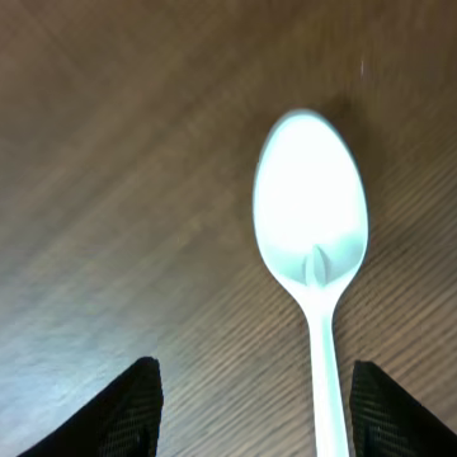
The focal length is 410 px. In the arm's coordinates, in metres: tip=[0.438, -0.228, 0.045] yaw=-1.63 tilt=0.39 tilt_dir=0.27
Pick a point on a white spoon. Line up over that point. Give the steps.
White spoon: at (311, 220)
Going straight down, the gripper lands at: (276, 310)
Gap right in the image ≈ 0.013 m
Gap up in the image ≈ 0.035 m
Image right, in the arm's axes = (cos(yaw), sin(yaw)) = (cos(-1.63), sin(-1.63)) = (-0.059, -0.998)
Image up, in the arm's axes = (-sin(yaw), cos(yaw)) = (0.998, -0.059)
Move = gap right × image right + gap up × image up = 0.013 × (-0.059, -0.998) + 0.035 × (0.998, -0.059) = (0.034, -0.015) m
Goal = tip + move = (0.438, -0.228) + (0.034, -0.015) = (0.472, -0.243) m
Length of the move = √(0.034² + (-0.015)²) = 0.037 m
Lined up already (within 0.02 m)? 0.037 ≥ 0.02, so no
